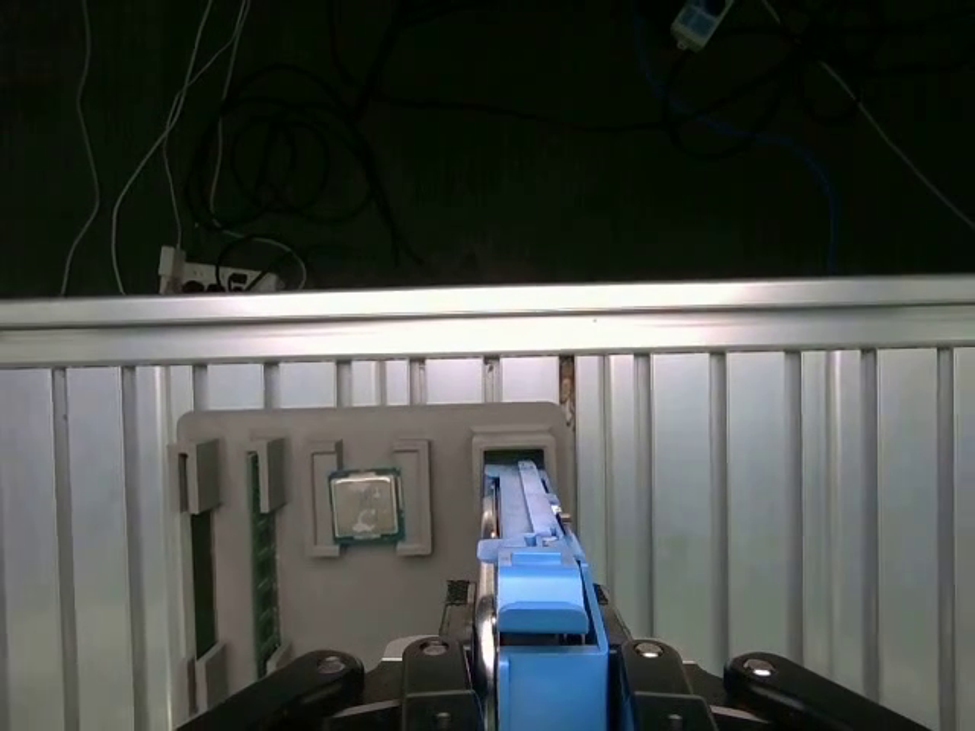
- A robot reported the square chip seen at (367, 507) as the more distant object compared with the disk. Was that report accurate?
= yes
- To grab the disk from the side while staying clear of the square chip seen at (367, 507), approach from its right or left side, camera's view?
= right
- In a depth map from this camera where larger values mean farther, would the square chip seen at (367, 507) have a larger value than the disk?
= yes
- A guess about which side of the square chip seen at (367, 507) the disk is on turned out incorrect. Which side was guessed, right or left?
= left
